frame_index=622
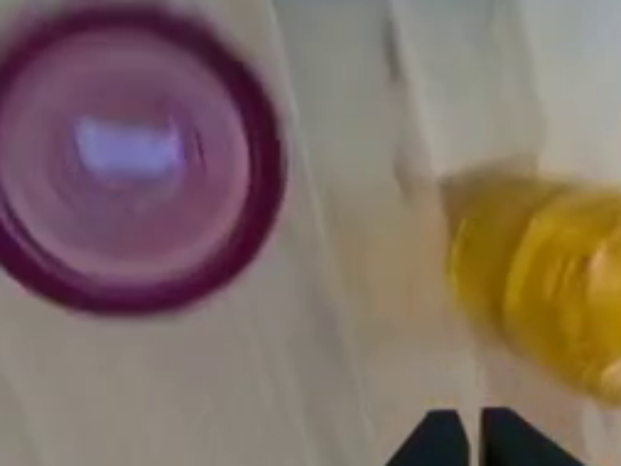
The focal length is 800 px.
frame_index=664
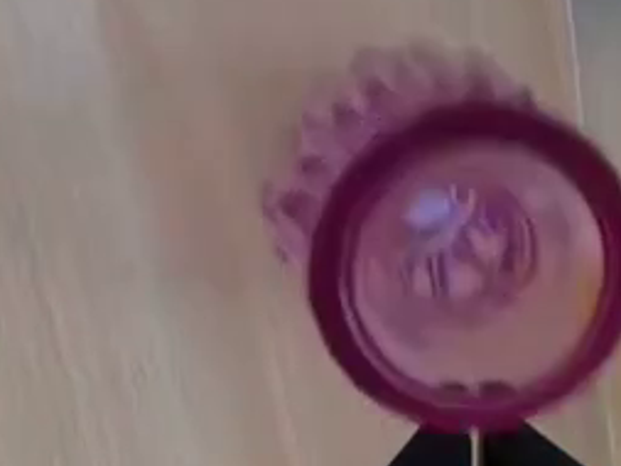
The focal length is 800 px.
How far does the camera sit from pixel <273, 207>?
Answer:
About 20.1 centimetres
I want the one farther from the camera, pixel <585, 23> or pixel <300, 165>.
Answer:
Pixel <585, 23>
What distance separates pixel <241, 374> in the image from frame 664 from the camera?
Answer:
About 20.7 centimetres
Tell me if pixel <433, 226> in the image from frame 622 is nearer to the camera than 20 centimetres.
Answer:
No
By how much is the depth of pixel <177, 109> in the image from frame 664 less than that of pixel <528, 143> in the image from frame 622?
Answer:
7.8 centimetres
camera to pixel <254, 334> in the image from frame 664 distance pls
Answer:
About 20.5 centimetres
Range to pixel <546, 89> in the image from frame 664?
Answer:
About 19.3 centimetres
